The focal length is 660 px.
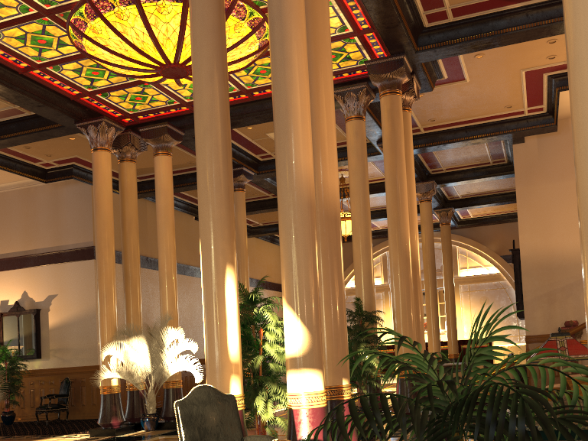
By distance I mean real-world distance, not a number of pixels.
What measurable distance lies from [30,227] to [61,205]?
110 cm

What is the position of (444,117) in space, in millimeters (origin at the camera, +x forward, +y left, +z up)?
(14884, -3267, 2214)

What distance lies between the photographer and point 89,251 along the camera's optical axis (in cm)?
1706

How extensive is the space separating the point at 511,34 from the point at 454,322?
43.7ft

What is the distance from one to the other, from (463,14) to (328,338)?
242 inches

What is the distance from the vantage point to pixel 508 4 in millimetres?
10284

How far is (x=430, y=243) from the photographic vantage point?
18.8 meters

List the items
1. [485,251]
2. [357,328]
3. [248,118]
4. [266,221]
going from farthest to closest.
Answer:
[485,251]
[266,221]
[248,118]
[357,328]

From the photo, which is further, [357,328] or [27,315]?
[27,315]

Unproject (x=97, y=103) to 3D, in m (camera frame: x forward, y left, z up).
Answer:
(13.01, 3.68, 2.13)

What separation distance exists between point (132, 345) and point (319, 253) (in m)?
6.70

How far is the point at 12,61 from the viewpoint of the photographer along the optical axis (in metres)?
11.2

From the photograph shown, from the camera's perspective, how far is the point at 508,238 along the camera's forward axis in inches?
1043

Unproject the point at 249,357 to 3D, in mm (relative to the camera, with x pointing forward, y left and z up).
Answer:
(6736, 436, -1404)

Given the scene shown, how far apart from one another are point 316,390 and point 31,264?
45.2ft

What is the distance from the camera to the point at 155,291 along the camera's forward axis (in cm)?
1941

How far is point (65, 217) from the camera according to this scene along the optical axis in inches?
690

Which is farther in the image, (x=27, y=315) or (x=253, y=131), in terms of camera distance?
(x=27, y=315)

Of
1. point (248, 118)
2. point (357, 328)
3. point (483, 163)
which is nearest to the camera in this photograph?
point (357, 328)

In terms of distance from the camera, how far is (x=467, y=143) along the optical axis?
1577 cm

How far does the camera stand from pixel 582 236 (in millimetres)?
2147

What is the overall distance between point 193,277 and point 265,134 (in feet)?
25.3

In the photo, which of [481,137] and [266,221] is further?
[266,221]
